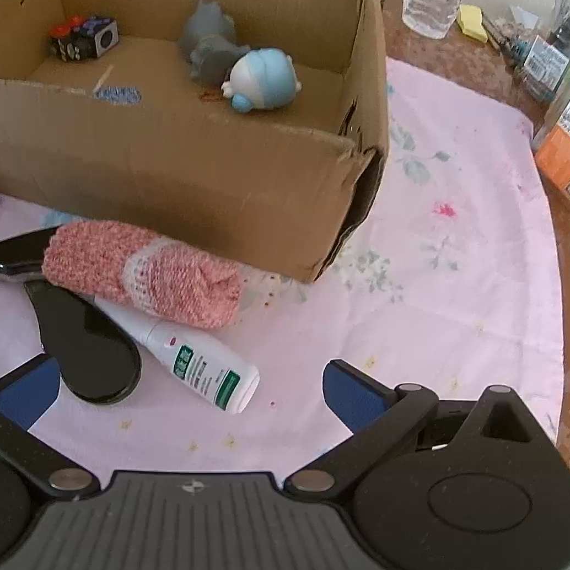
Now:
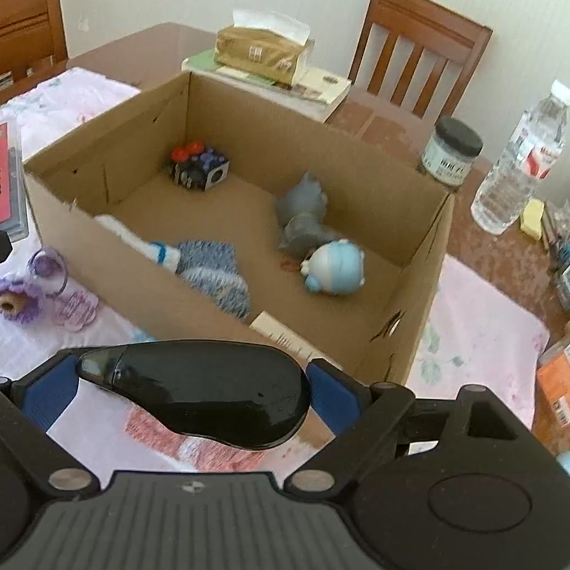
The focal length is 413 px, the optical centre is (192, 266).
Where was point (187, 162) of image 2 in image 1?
[70, 35]
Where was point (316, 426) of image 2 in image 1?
[292, 243]
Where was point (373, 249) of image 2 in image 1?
[302, 62]
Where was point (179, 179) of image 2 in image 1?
[66, 55]
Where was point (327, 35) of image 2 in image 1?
out of view
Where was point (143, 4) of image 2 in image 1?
out of view
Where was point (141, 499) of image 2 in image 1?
on the gripper
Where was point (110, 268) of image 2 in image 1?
out of view
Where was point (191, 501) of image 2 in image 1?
on the gripper
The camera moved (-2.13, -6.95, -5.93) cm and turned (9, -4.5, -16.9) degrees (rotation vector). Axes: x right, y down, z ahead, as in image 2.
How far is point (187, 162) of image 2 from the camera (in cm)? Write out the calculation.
Match in image 1: (70, 35)
Lens distortion: too large to triangulate
Estimated depth: about 41.2 cm
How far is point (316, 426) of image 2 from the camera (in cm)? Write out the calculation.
Match in image 1: (292, 243)
Lens distortion: too large to triangulate
Estimated depth: about 24.4 cm
